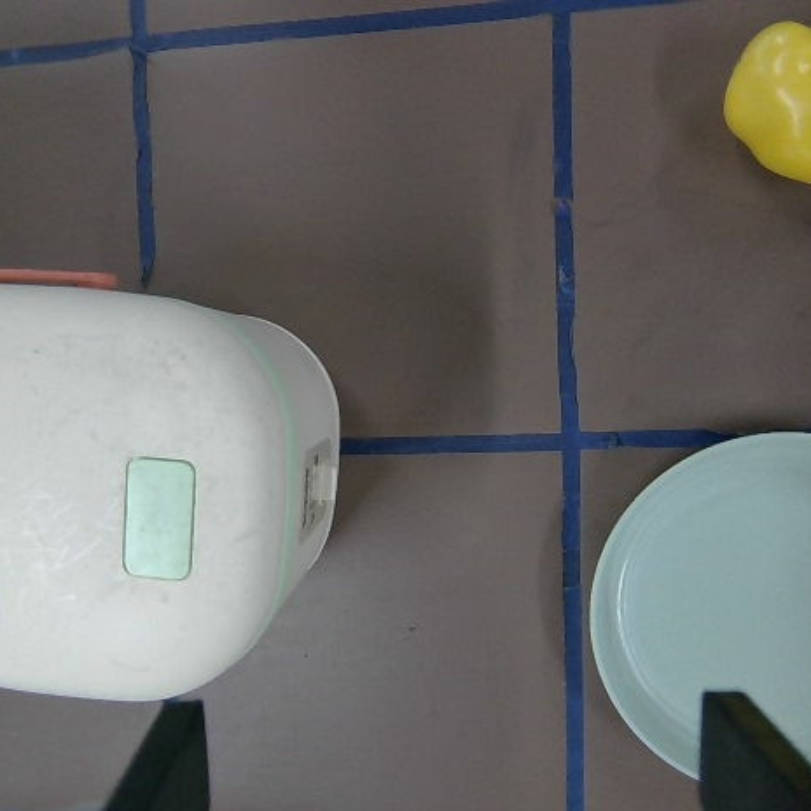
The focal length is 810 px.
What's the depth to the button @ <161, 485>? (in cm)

30 cm

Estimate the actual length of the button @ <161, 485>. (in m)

0.04 m

